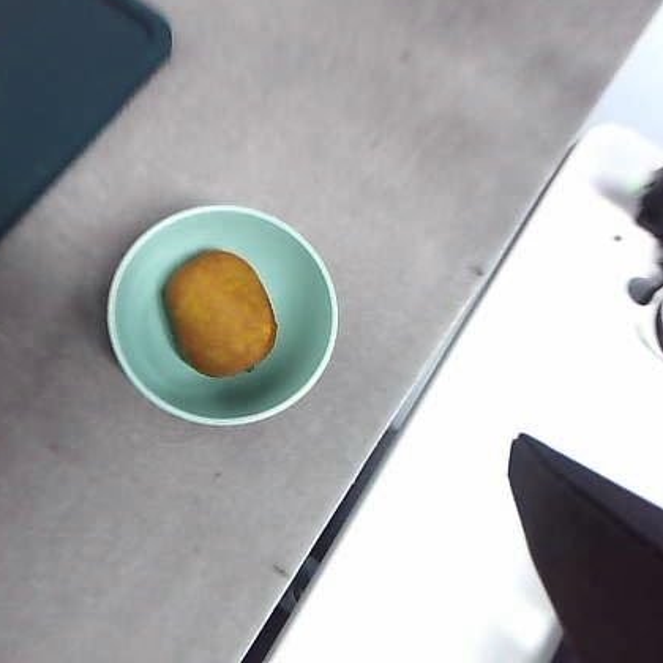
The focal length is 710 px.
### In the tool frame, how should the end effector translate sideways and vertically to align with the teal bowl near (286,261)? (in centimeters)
2.2 cm right; 6.0 cm down

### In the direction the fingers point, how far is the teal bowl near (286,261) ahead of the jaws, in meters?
0.284 m

